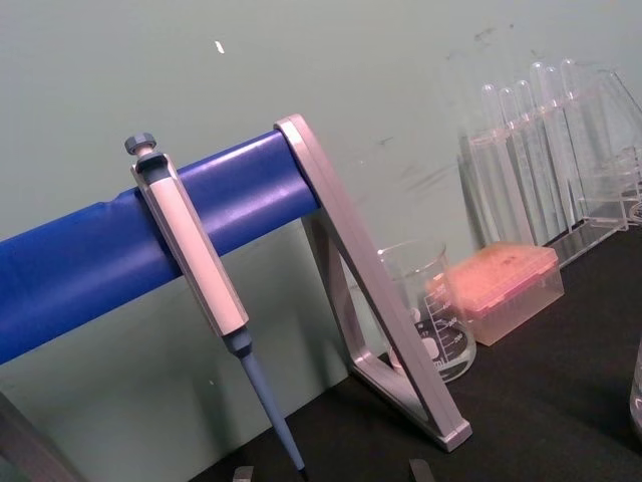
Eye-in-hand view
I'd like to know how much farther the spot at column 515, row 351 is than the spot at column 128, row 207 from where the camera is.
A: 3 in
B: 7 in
B: 7 in

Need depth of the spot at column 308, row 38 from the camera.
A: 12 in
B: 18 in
B: 18 in

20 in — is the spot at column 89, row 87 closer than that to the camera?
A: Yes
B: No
A: Yes

